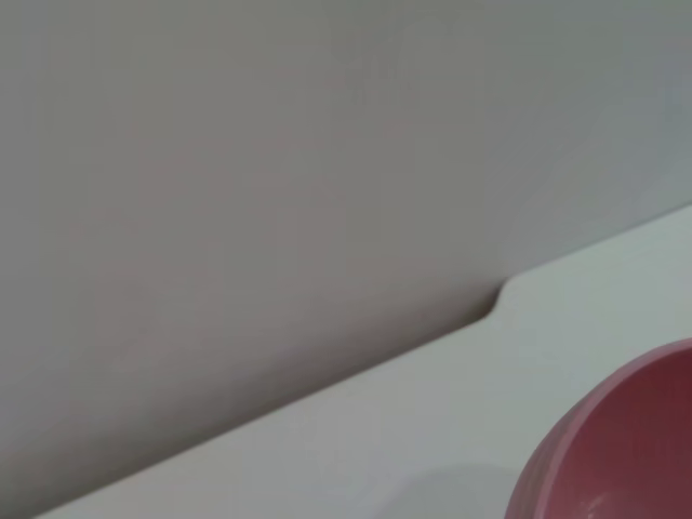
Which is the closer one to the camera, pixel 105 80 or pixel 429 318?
pixel 105 80

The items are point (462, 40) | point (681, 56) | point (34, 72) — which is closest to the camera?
point (34, 72)

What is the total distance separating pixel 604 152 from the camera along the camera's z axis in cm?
43.0

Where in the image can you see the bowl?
(628, 443)

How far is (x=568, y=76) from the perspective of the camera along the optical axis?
1.189 feet

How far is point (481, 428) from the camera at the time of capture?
1.161 feet

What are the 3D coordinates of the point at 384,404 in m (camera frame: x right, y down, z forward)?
(0.025, 0.079, 0.363)

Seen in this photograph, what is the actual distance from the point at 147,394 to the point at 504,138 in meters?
0.237

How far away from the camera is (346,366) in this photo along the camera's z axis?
1.412 ft

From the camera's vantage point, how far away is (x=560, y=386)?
386 mm

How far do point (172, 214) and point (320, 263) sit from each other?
9.4 cm

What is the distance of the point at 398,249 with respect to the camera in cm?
37.7

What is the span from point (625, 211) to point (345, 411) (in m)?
0.284

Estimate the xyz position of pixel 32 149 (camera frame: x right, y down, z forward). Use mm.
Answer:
(-107, -40, 233)

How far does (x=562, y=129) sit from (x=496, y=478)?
0.202 meters

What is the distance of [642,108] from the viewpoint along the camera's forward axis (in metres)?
0.423

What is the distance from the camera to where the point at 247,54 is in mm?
251

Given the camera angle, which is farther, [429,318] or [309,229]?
[429,318]
